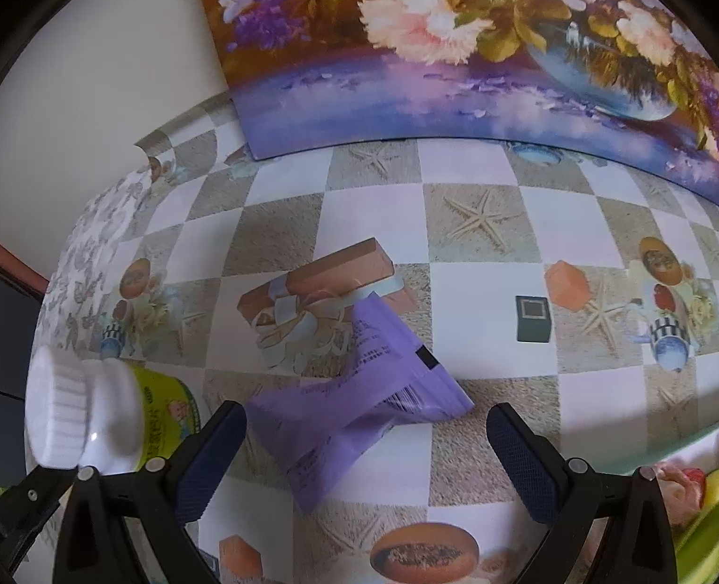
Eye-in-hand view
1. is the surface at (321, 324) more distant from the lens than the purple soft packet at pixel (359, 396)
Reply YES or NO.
YES.
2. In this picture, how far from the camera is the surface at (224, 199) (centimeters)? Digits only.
21.6
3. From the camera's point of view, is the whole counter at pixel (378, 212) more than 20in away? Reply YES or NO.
NO.
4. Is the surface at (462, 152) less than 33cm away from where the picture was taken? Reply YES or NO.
YES.
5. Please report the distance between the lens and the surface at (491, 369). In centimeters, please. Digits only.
12.4
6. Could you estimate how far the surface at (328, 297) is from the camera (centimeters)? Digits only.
15.7
